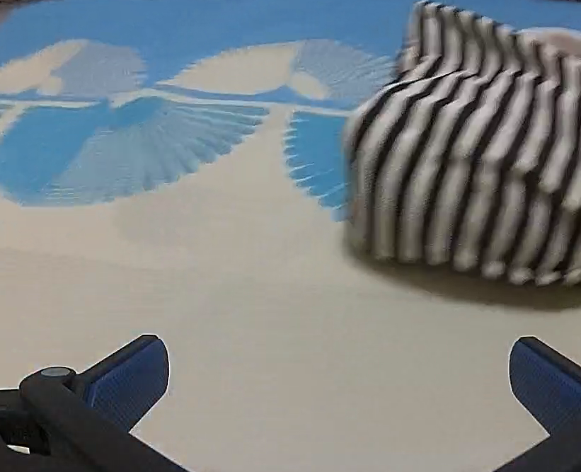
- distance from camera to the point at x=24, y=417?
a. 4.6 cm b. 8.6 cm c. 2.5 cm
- b.
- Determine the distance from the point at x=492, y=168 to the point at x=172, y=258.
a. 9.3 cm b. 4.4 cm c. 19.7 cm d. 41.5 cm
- c.
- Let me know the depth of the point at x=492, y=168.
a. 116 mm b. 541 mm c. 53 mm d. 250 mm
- d.
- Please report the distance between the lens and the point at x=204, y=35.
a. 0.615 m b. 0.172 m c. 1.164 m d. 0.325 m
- a.
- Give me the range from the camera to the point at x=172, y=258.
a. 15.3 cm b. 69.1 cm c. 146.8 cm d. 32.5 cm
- d.
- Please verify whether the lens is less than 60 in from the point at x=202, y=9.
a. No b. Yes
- b.
